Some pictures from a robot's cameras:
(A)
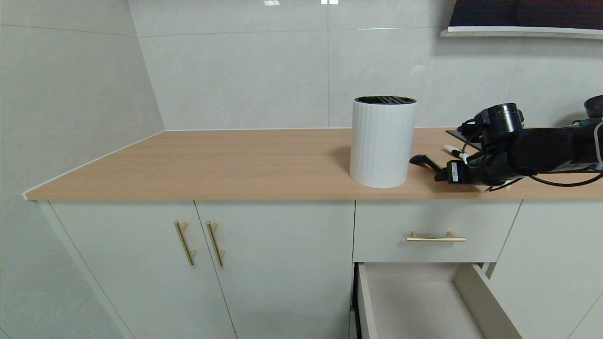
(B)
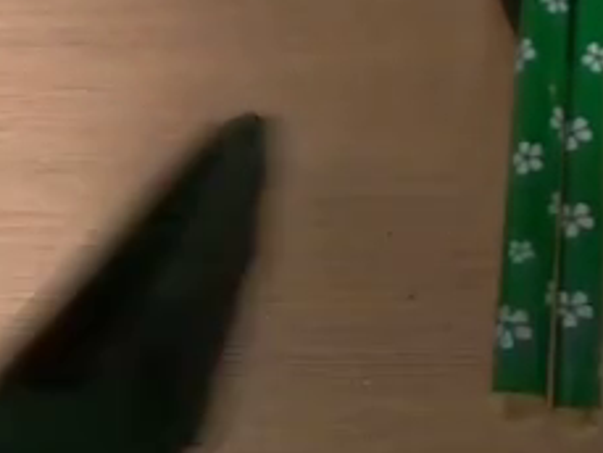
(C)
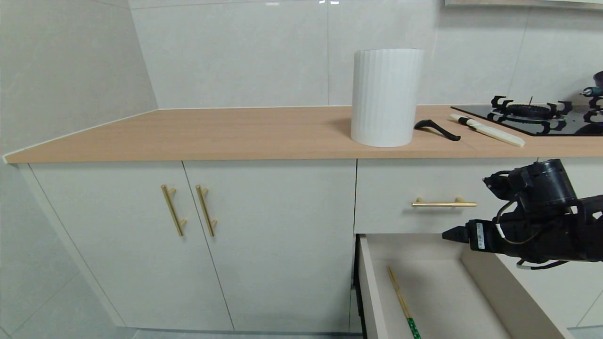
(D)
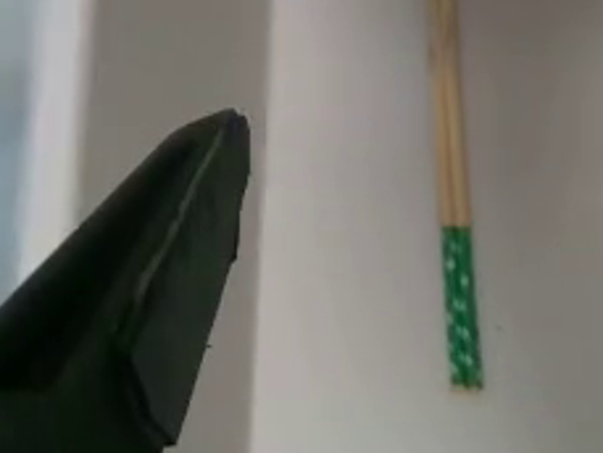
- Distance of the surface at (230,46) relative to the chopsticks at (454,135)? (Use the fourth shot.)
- About 0.108 m.
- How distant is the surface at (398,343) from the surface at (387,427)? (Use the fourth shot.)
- The distance is about 0.038 m.
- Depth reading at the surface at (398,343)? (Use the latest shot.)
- Approximately 0.404 m.
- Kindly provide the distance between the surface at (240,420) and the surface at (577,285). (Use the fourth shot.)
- About 0.163 m apart.
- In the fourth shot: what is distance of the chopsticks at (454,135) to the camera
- It's roughly 0.401 m from the lens.
